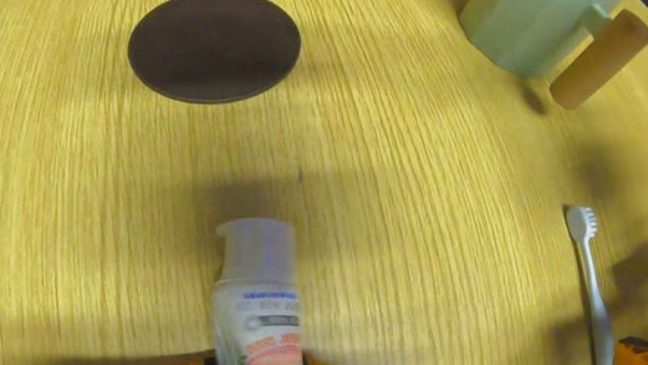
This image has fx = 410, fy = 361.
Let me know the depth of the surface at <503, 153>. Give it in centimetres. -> 21.9 cm
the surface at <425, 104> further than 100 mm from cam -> yep
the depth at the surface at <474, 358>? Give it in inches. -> 6.7 in
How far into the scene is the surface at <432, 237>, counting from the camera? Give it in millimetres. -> 189 mm
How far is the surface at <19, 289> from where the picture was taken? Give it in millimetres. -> 136 mm
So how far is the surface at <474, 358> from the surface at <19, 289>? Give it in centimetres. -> 22.3 cm
